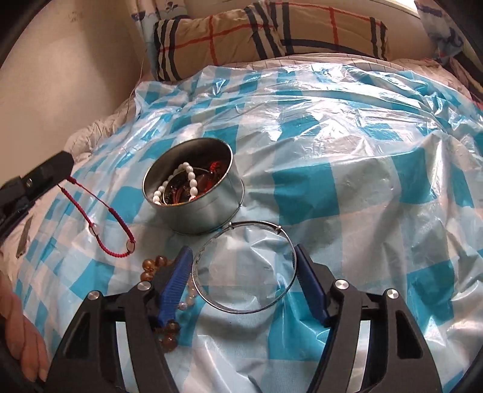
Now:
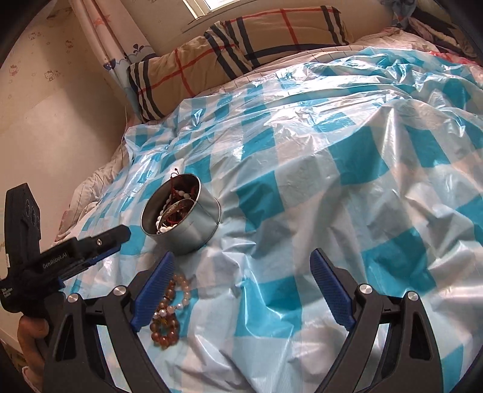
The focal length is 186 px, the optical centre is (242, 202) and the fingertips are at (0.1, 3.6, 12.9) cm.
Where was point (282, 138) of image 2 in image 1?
[330, 130]
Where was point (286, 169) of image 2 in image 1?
[346, 167]
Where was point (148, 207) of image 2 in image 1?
[154, 170]
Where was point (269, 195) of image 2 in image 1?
[321, 190]
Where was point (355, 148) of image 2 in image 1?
[414, 167]
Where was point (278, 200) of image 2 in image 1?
[334, 200]
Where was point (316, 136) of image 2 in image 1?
[368, 140]
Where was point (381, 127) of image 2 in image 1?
[431, 154]
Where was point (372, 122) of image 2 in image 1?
[425, 146]
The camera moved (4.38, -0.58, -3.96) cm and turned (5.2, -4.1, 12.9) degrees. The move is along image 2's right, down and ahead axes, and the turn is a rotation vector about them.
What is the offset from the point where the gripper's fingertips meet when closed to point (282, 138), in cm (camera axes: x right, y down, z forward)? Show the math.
Match in image 1: (330, 130)
Lens distortion: too large to triangulate
Estimated depth ≈ 22.7 cm
Right of the camera ≈ 5.2 cm
Down from the camera ≈ -8.2 cm
From the fingertips = (right, down, depth) − fingertips = (5.2, -8.2, 22.7) − (0.1, 3.6, 12.9) = (5.1, -11.8, 9.8) cm
Between the fingers? no
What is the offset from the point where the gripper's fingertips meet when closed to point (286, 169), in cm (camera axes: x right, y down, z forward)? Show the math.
Match in image 1: (346, 167)
Lens distortion: too large to triangulate
Estimated depth ≈ 16.9 cm
Right of the camera = (x − centre x) × depth ÷ focal length = (286 − 242) × 16.9 ÷ 186 = 4.0 cm
Down from the camera = (y − centre y) × depth ÷ focal length = (169 − 202) × 16.9 ÷ 186 = -3.0 cm
From the fingertips = (right, down, depth) − fingertips = (4.0, -3.0, 16.9) − (0.1, 3.6, 12.9) = (3.9, -6.6, 4.0) cm
Between the fingers? no
